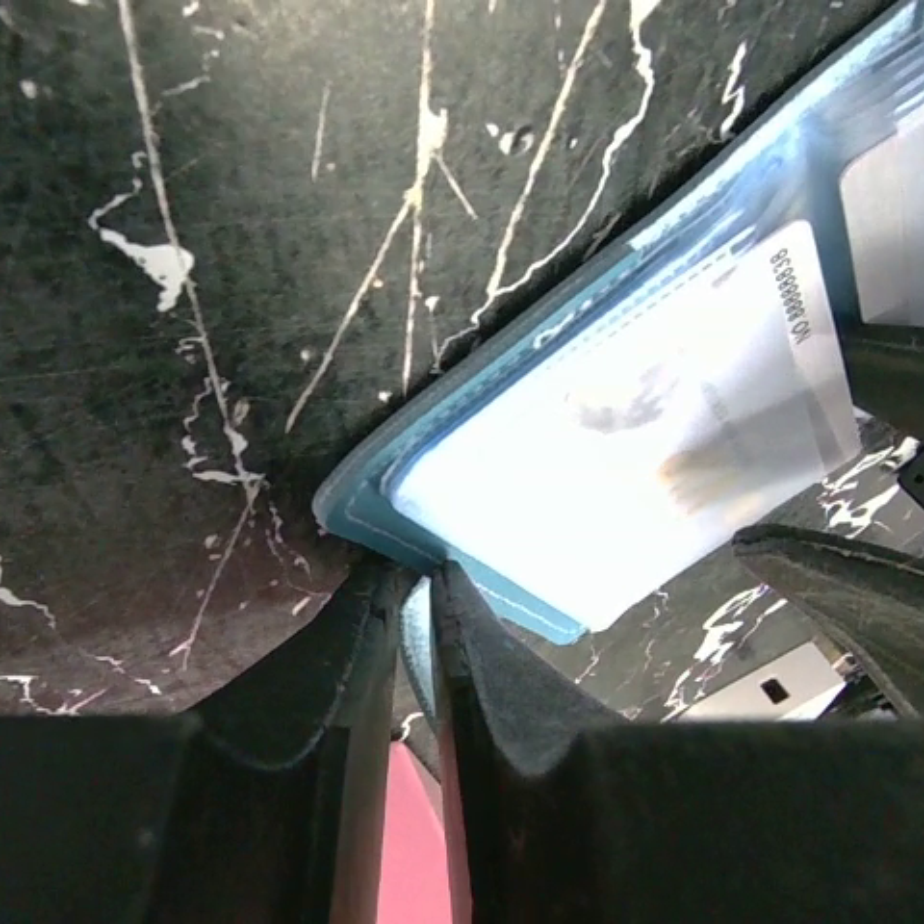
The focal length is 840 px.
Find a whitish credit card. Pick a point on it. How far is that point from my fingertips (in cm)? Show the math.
Where the fingertips would meet: pixel (408, 569), depth ≈ 14.9 cm
Whitish credit card: pixel (678, 422), depth ≈ 13.6 cm
Forward = object depth - fingertip depth = 13.6 - 14.9 = -1.3 cm
Right of the fingertips ≈ 4.4 cm
Down from the fingertips ≈ -2.5 cm
Straight-line distance = √(forward² + right² + down²) = √((-1.3)² + 4.4² + (-2.5)²) = 5.2 cm
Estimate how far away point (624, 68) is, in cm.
9.1
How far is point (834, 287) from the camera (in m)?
0.128
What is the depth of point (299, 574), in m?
0.139
